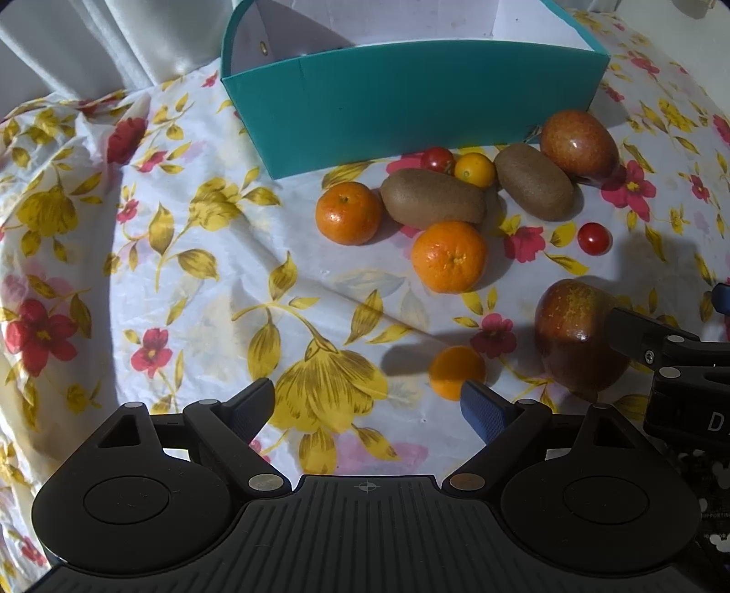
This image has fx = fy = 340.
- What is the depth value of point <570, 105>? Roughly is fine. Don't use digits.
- eight inches
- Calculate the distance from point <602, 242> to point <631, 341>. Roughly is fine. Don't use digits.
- five inches
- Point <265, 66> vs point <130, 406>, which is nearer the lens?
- point <130, 406>
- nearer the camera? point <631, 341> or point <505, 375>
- point <631, 341>
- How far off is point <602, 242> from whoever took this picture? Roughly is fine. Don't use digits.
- eight inches
